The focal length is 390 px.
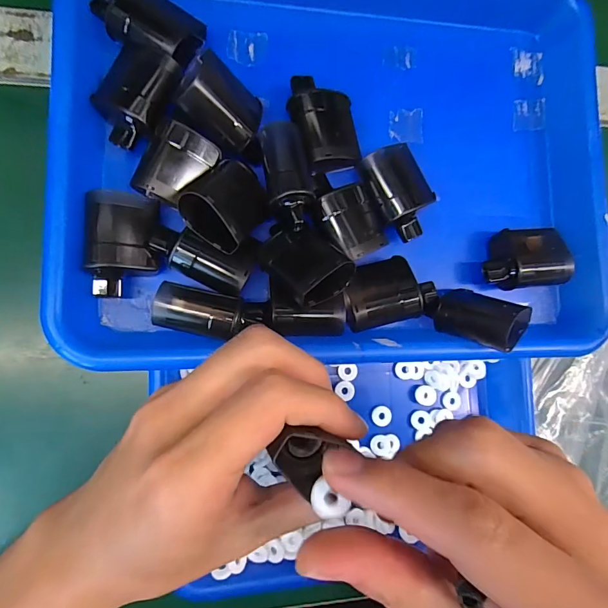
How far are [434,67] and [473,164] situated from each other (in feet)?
0.230

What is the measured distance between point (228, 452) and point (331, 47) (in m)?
0.260

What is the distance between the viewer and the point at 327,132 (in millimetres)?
228

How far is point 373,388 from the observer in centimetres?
27.5

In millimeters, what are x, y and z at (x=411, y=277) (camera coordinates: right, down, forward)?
(63, -16, 229)

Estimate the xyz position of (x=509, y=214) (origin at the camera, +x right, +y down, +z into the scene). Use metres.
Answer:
(0.139, -0.060, 0.266)

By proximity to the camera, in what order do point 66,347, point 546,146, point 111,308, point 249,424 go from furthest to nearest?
point 546,146 > point 111,308 > point 66,347 > point 249,424

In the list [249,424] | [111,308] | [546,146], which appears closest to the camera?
[249,424]

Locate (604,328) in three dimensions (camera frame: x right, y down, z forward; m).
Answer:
(0.186, 0.015, 0.243)

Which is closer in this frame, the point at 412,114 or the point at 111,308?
the point at 111,308

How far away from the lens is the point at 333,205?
220 millimetres

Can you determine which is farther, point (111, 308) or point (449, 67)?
point (449, 67)

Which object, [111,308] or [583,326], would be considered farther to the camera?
[583,326]

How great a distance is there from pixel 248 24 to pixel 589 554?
0.308m

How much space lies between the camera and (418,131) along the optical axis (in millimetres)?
259

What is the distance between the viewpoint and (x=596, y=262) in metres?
0.248

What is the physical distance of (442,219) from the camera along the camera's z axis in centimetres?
25.8

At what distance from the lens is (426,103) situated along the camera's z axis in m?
0.263

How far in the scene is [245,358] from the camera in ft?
0.459

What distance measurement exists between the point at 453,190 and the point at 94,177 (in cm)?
22.1

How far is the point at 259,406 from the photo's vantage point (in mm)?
125

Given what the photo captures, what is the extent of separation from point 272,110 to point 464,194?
138 mm

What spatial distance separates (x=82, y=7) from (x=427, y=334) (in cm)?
26.7
